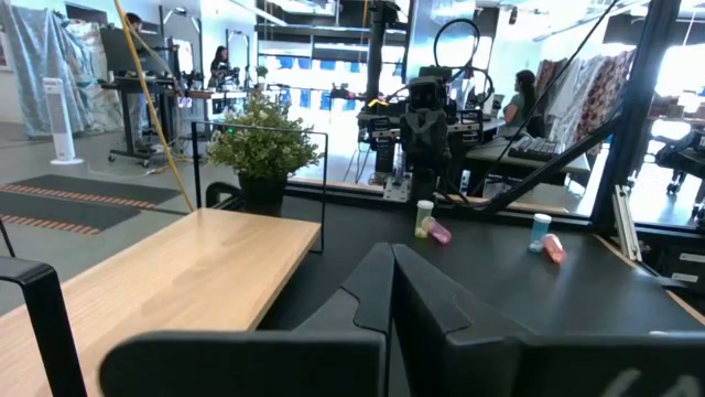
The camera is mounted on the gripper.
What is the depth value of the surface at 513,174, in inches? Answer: 41.8 inches
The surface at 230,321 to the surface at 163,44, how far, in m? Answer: 4.522 metres
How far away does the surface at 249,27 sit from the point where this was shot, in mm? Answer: 4212 millimetres
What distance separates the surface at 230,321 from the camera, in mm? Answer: 297 millimetres
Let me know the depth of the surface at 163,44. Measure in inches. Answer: 153.8 inches
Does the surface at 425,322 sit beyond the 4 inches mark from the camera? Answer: Nope
